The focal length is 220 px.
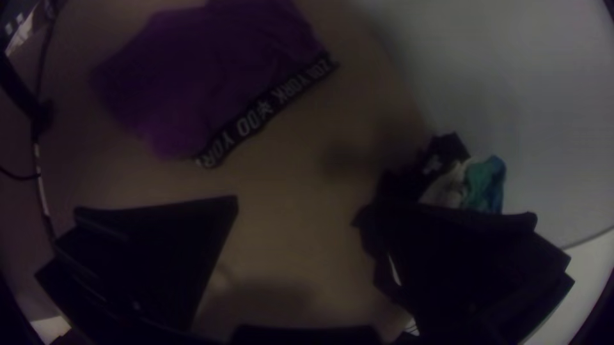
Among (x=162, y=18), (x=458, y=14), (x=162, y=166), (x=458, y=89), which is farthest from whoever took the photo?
(x=458, y=89)

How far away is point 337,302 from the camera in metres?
0.26

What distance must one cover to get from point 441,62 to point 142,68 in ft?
2.35

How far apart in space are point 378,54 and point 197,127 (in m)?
0.49

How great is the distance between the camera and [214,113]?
232mm

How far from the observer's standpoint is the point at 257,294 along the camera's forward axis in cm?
21.9

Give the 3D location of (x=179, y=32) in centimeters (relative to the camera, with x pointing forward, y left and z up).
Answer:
(26.6, 20.0, 17.9)

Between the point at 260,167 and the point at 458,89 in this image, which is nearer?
the point at 260,167

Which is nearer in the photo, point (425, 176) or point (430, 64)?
point (425, 176)

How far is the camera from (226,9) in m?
0.32

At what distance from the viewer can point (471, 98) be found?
504 millimetres

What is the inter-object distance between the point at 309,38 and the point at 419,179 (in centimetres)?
30.7

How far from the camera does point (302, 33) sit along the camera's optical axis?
364 mm

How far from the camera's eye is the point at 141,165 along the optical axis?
20.3 centimetres

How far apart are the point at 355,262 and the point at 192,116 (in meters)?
0.30

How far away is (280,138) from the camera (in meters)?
0.31

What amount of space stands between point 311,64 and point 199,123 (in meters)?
0.23

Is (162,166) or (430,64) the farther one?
(430,64)

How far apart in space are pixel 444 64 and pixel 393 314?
656 mm

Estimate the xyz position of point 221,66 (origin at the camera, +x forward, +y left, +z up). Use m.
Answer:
(0.278, 0.121, 0.112)

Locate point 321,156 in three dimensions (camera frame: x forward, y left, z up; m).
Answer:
(0.331, -0.021, -0.015)

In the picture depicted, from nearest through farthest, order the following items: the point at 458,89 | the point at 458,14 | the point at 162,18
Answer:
the point at 162,18 < the point at 458,14 < the point at 458,89

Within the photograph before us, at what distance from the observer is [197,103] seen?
22.5 centimetres
